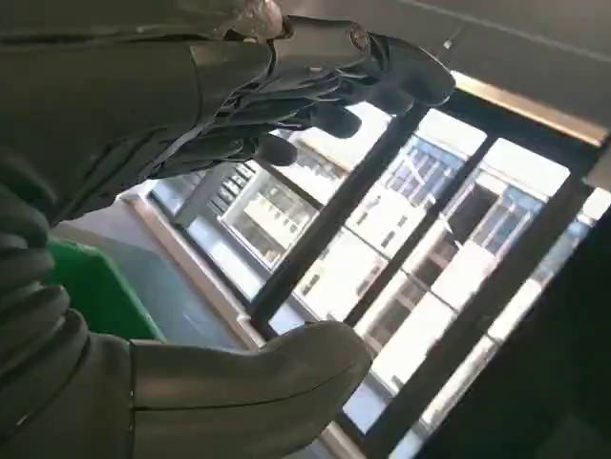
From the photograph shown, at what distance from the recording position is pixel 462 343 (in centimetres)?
208.2

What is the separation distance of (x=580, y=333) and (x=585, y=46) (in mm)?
2302

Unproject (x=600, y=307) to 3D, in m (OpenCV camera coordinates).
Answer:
(0.177, 0.047, 0.230)

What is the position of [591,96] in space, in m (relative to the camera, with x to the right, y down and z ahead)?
(1.412, -0.659, 1.911)

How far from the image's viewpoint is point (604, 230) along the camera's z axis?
0.787 feet

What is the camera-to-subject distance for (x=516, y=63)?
7.117 ft

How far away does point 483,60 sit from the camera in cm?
227.6

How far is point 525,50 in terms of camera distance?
215.0 cm

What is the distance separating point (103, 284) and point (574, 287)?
1.696ft

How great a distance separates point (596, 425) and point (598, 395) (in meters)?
0.02

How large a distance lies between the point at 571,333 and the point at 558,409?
0.149 ft

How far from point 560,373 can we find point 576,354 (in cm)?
1.5

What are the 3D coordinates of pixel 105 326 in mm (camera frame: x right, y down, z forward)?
(-242, 118, 512)

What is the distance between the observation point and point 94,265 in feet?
1.81

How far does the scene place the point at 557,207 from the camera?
196.0 cm

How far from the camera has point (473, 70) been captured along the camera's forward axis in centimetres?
230.0

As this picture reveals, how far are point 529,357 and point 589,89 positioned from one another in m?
2.24

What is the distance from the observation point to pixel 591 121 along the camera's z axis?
1.89 meters
